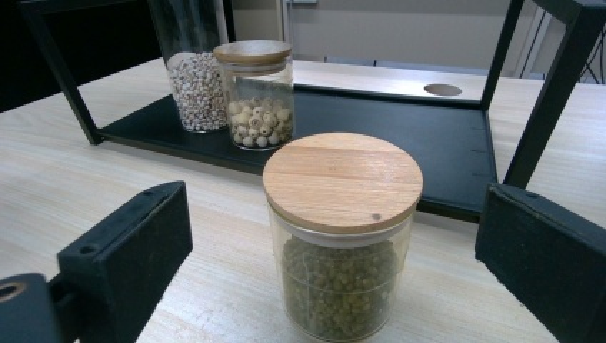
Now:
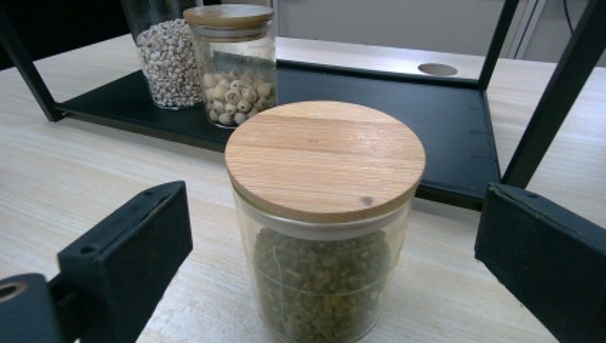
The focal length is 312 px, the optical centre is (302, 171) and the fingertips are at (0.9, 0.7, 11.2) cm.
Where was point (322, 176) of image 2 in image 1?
[340, 197]
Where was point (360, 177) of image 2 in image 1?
[371, 198]
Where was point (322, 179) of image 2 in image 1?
[340, 200]
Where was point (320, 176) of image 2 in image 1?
[339, 197]
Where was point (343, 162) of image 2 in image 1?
[357, 185]
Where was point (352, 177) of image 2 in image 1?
[364, 198]
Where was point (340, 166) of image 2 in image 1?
[355, 189]
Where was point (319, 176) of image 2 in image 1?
[336, 195]
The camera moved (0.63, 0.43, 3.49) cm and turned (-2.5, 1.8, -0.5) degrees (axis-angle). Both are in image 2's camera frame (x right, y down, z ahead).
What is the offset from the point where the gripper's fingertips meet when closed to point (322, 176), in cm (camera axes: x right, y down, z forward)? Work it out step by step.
Match in image 1: (340, 197)
Lens distortion: small
Corrected for the turn = (340, 197) rotated by (2.5, -1.8, 0.5) degrees = (330, 184)
Shift in x = 330 - 322 = 8 px, too small to triangulate
Estimated depth: about 12.0 cm
Right of the camera = (x - centre x) * depth / focal length = (322 - 302) * 12.0 / 312 = 0.8 cm
Down from the camera = (y - centre y) * depth / focal length = (176 - 171) * 12.0 / 312 = 0.2 cm
Offset = (right, down, depth) - fingertips = (0.8, 0.2, 12.0) - (0.9, 0.7, 11.2) = (-0.1, -0.5, 0.8) cm
Between the fingers? maybe
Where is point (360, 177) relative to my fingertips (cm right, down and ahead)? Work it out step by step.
Match in image 1: (371, 198)
Lens distortion: small
Corrected for the turn = (371, 198) rotated by (2.5, -1.8, 0.5) degrees = (360, 185)
Shift in y = 185 - 177 = 8 px, too small to triangulate
Estimated depth: about 11.9 cm
Right of the camera = (x - centre x) * depth / focal length = (360 - 302) * 11.9 / 312 = 2.2 cm
Down from the camera = (y - centre y) * depth / focal length = (177 - 171) * 11.9 / 312 = 0.2 cm
Offset = (right, down, depth) - fingertips = (2.2, 0.2, 11.9) - (0.9, 0.7, 11.2) = (1.3, -0.5, 0.7) cm
Between the fingers? maybe
